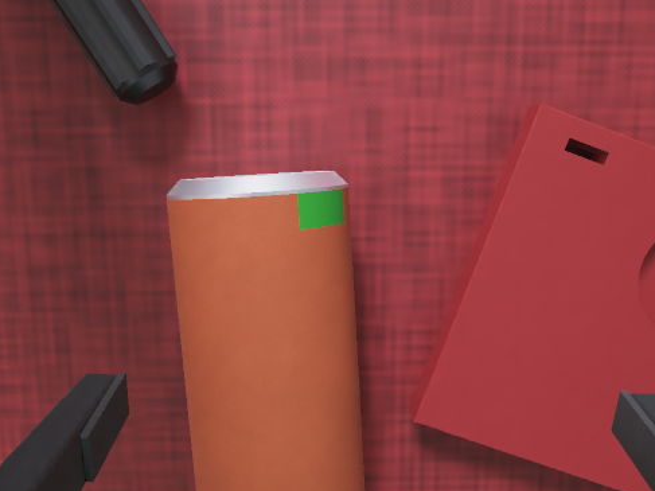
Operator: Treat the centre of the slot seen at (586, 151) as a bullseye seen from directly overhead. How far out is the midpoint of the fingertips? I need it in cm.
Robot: 8.9 cm.
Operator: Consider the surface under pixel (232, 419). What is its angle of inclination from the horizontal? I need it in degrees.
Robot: 22°.
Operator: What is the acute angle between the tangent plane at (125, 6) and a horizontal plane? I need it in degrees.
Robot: 53°.
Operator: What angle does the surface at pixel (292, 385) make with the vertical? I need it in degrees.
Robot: 74°.
